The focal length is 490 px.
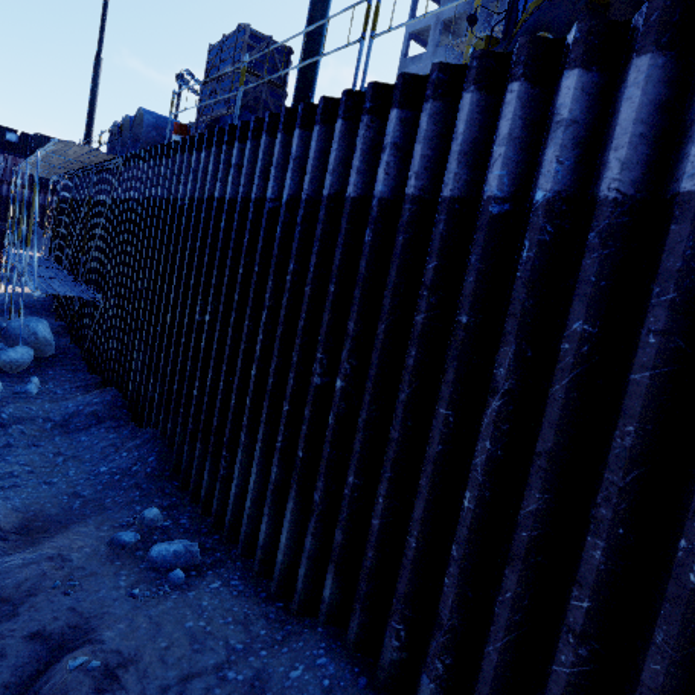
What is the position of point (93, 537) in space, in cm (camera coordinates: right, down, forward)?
(-349, 265, 723)

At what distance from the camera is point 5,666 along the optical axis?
5100 mm

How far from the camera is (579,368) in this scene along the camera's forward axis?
3.17 metres

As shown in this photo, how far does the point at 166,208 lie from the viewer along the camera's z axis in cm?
1100

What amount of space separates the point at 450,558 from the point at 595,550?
1.27m

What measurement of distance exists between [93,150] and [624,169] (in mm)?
14552

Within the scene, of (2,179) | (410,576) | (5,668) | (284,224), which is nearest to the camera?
(410,576)

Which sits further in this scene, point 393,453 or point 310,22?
point 310,22

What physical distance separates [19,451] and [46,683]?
6619 mm

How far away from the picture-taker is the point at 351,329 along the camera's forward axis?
17.1 ft

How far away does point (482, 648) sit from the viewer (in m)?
3.66

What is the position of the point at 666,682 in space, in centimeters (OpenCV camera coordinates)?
(181, 189, 259)

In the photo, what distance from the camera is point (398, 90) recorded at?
4.89 m

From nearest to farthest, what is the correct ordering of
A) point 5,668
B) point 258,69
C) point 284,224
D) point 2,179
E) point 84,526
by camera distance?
point 5,668 → point 284,224 → point 84,526 → point 258,69 → point 2,179

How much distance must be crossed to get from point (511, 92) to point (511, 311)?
5.79 ft

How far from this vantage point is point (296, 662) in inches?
187

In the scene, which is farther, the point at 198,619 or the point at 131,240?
the point at 131,240

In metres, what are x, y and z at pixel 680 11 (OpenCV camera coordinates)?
(2.09, -2.10, 2.84)

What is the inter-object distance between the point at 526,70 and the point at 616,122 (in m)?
0.99

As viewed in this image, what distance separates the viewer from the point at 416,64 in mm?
40688

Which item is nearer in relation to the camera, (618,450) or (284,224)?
(618,450)

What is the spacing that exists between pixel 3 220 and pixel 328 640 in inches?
2014

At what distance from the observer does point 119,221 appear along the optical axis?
46.8 feet
